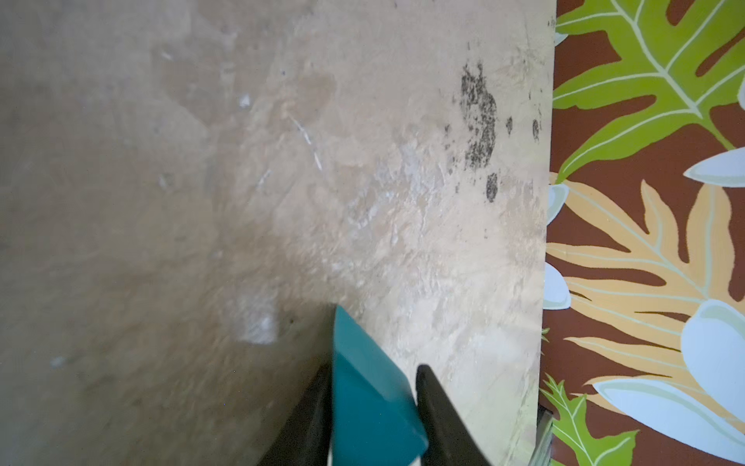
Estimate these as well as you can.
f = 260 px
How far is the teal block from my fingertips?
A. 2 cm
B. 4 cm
A
